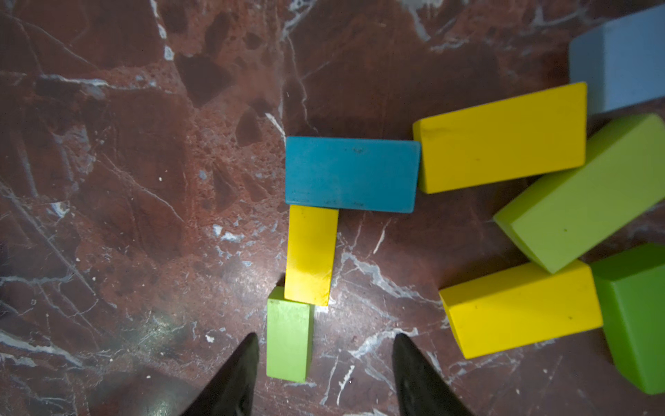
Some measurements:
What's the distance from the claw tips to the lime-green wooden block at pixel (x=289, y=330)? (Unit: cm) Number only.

4.4

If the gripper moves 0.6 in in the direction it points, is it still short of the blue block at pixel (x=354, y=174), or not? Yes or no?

Yes.

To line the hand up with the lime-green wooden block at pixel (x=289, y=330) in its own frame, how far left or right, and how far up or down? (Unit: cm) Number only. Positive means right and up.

-2.1, -2.8

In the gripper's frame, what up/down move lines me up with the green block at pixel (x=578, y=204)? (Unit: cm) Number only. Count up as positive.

4.6

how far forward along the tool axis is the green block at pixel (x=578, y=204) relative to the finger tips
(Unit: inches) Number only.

1.0

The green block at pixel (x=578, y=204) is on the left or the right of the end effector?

right

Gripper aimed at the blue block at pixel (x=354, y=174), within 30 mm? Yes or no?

No.

